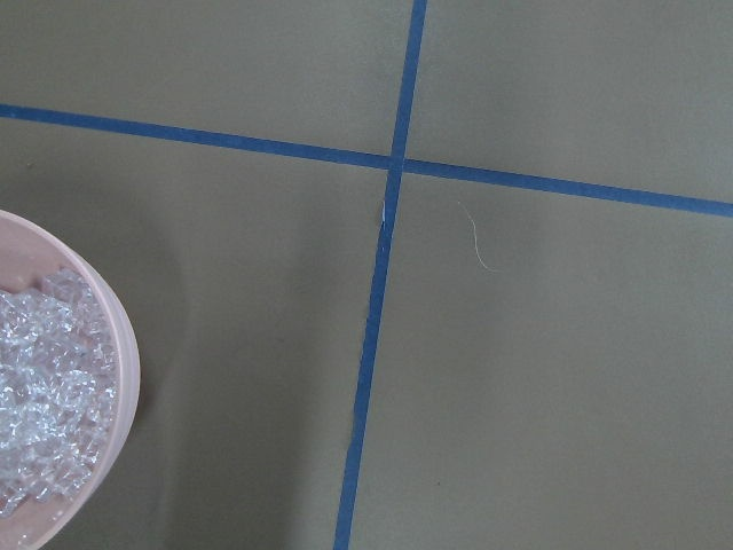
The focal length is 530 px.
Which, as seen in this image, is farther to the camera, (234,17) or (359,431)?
(234,17)

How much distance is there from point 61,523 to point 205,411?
0.112 m

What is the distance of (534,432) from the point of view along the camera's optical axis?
37.0 cm

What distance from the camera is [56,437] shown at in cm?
32.5

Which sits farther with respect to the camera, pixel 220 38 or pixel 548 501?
pixel 220 38

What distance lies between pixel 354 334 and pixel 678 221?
0.250m

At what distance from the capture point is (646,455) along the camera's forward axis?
0.368 metres

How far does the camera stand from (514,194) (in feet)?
1.275

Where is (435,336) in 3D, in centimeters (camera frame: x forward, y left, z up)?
(37.7, -4.8, -4.5)

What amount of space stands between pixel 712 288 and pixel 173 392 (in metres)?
0.392

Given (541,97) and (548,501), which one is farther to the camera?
(541,97)

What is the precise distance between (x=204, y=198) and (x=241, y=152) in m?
0.043

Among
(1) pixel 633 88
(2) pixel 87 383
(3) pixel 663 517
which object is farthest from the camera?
(1) pixel 633 88

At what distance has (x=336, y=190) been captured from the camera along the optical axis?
38.9cm

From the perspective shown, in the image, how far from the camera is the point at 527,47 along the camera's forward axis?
401mm

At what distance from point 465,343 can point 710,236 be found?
196 mm

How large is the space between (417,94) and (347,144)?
0.214 feet

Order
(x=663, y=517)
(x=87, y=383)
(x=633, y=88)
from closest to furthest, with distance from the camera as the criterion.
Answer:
1. (x=87, y=383)
2. (x=663, y=517)
3. (x=633, y=88)

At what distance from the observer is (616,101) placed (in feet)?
1.299

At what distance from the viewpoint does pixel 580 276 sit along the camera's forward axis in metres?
0.382

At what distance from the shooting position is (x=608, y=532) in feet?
1.188

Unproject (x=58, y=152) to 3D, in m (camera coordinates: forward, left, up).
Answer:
(0.393, 0.229, 0.089)

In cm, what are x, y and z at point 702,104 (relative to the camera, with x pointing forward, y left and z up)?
(39.6, -25.1, 12.6)
